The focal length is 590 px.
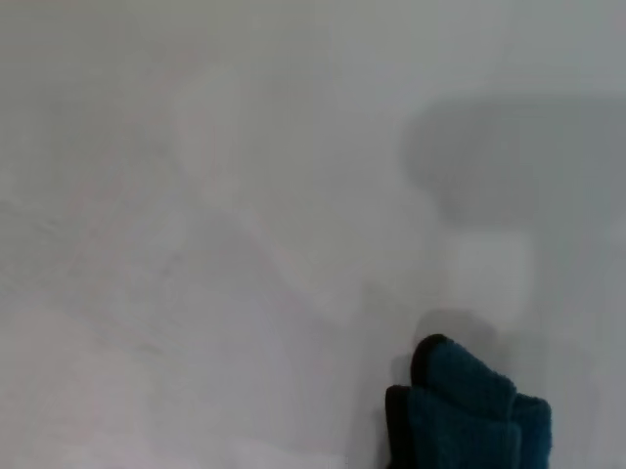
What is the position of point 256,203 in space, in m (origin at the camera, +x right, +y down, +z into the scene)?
(-0.025, -0.013, 0.236)

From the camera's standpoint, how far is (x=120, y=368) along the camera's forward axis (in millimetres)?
226

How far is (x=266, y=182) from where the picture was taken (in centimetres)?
23.8

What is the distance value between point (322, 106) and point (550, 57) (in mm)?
103

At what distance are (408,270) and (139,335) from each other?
0.11 meters

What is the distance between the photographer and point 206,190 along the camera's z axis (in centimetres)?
23.5

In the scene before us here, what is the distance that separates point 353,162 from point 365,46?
50 millimetres

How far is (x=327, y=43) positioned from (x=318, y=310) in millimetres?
110

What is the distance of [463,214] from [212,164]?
105 mm

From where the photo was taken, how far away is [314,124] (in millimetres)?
242

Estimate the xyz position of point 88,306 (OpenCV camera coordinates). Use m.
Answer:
(-0.088, 0.027, 0.227)

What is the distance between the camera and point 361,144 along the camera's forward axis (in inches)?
9.62

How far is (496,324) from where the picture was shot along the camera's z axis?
0.25 m

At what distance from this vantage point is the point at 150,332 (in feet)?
0.75

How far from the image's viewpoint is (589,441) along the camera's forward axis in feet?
0.82

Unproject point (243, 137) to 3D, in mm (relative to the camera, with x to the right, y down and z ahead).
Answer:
(-31, -40, 238)

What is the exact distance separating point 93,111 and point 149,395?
112 millimetres

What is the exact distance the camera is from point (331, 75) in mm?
246
